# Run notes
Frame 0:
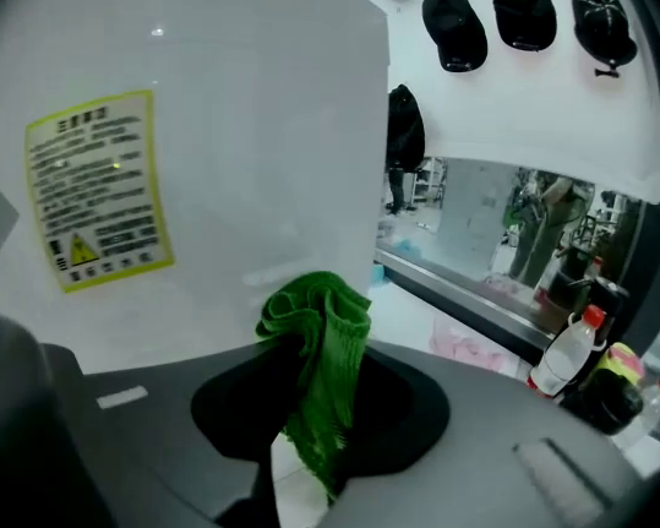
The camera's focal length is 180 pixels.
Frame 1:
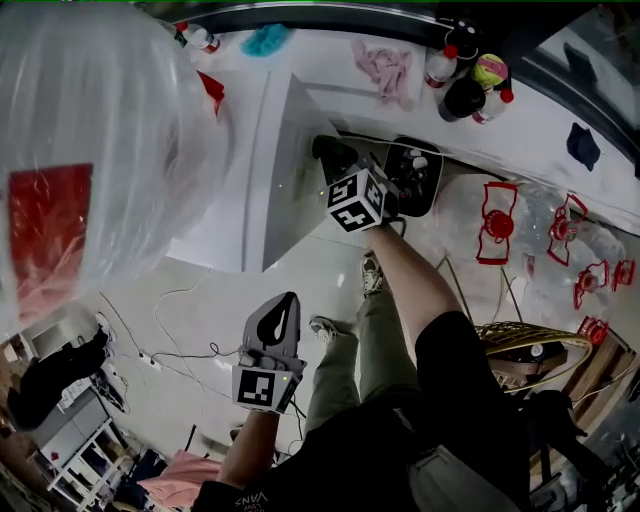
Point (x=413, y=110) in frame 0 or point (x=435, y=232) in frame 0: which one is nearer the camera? Point (x=413, y=110) in frame 0
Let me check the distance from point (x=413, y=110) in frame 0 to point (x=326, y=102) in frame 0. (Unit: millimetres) 476 mm
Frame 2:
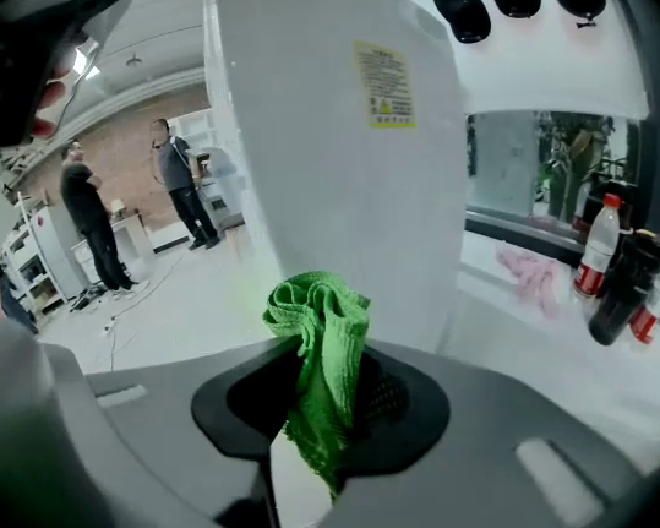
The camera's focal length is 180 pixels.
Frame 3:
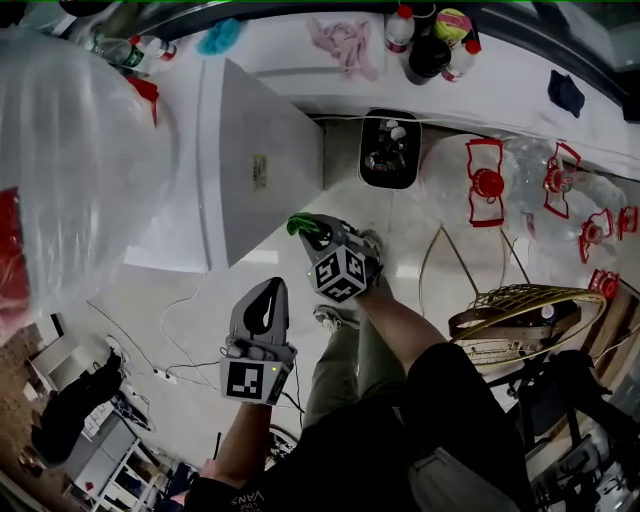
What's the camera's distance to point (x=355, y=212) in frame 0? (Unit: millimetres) 112 mm
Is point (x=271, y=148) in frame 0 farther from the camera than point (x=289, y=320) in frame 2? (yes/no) No
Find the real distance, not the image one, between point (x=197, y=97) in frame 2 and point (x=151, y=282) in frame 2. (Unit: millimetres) 2864 mm
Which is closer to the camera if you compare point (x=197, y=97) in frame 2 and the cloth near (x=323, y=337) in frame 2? The cloth near (x=323, y=337) in frame 2
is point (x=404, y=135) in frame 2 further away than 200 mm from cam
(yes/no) No
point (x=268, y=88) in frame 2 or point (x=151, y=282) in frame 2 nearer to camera Point (x=268, y=88) in frame 2
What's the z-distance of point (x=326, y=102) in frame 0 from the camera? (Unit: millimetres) 70 mm
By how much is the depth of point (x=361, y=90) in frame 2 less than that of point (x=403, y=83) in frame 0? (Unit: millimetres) 287 mm
